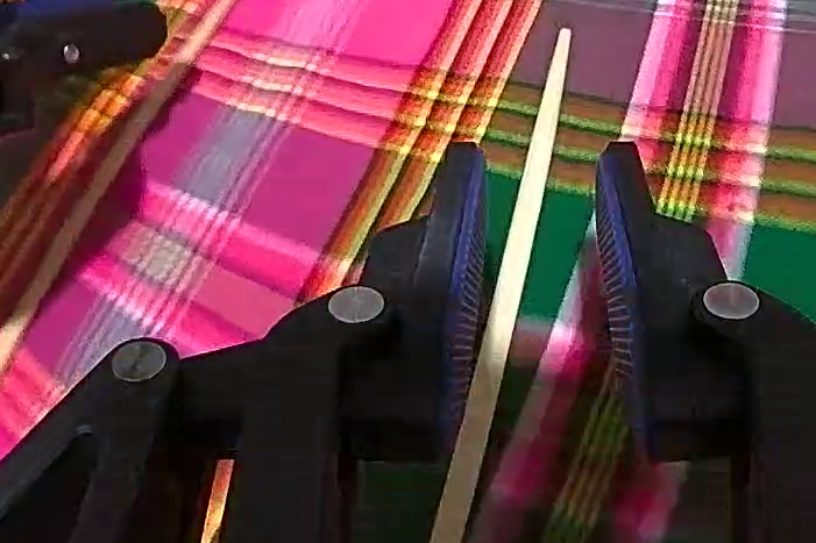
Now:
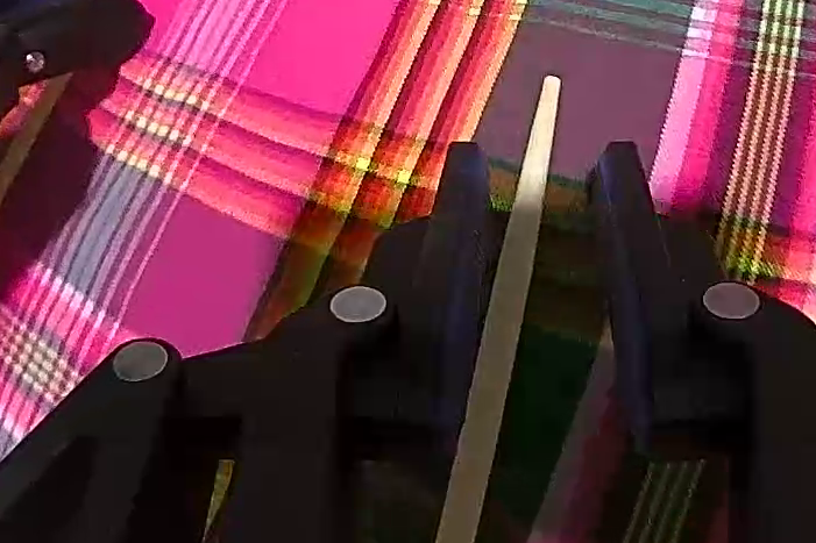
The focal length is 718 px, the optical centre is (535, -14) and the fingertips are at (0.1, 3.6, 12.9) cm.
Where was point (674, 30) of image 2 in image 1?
[649, 0]
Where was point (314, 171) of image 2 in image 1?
[398, 101]
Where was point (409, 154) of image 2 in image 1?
[466, 85]
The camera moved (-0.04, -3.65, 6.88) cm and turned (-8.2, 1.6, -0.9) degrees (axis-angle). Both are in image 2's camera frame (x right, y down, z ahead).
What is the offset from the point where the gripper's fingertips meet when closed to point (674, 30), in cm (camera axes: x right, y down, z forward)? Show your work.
Same point in image 1: (649, 0)
Lens distortion: small
Corrected for the turn = (649, 0) rotated by (8.2, -1.6, 0.9) degrees = (630, -101)
Shift in y = -101 - 30 = -131 px
Pixels from centre = -101 - (-14) = -87 px
Depth = (focal length * move down - pixels from centre * move ahead) / shift = (718 * (-3.65) - (-87) * 6.88) / (-131) = (-2620.7 - (-598.56)) / (-131) = -2022.14 / (-131) = 15.4 cm
Right of the camera = (x - centre x) * depth / focal length = (674 - 535) * 15.4 / 718 = 3.0 cm
Down from the camera = (y - centre y) * depth / focal length = (30 - (-14)) * 15.4 / 718 = 0.9 cm
From the fingertips = (right, down, depth) - fingertips = (3.0, 0.9, 15.4) - (0.1, 3.6, 12.9) = (2.9, -2.7, 2.5) cm
Between the fingers? no
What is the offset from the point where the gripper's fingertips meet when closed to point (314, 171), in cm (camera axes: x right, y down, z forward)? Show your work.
Same point in image 1: (398, 101)
Lens distortion: noticeable, but triangulation still works here
Corrected for the turn = (398, 101) rotated by (8.2, -1.6, 0.9) degrees = (378, -5)
Shift in y = -5 - 171 = -176 px
Pixels from centre = -5 - (-14) = 9 px
Depth = (focal length * move down - pixels from centre * move ahead) / shift = (718 * (-3.65) - 9 * 6.88) / (-176) = (-2620.7 - 61.92) / (-176) = -2682.62 / (-176) = 15.2 cm
Right of the camera: about -5.0 cm
Down from the camera: about 4.1 cm
From the fingertips = (right, down, depth) - fingertips = (-5.0, 4.1, 15.2) - (0.1, 3.6, 12.9) = (-5.1, 0.5, 2.3) cm
Between the fingers? no
